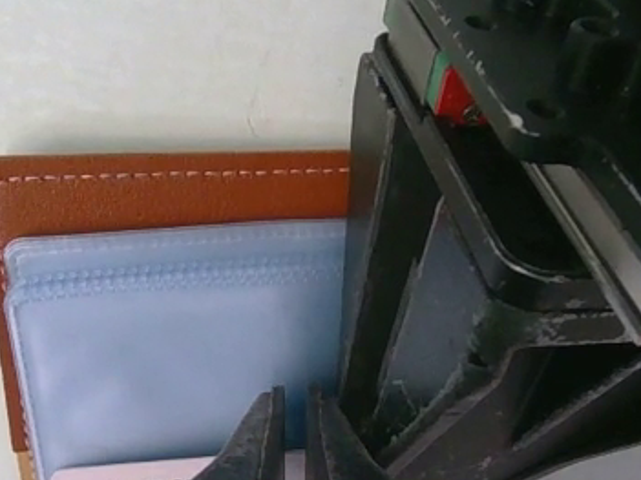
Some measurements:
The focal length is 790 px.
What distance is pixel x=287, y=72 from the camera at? Roughly 14.2 centimeters
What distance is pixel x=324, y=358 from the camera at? Roughly 15.1 centimeters
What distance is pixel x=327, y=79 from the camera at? Roughly 14.3 centimeters
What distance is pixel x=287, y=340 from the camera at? Roughly 14.8 centimeters
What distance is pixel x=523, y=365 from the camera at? Roughly 10.8 centimeters
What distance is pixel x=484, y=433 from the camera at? Roughly 11.7 centimeters
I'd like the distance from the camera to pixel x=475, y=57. Roughly 8.7 centimeters
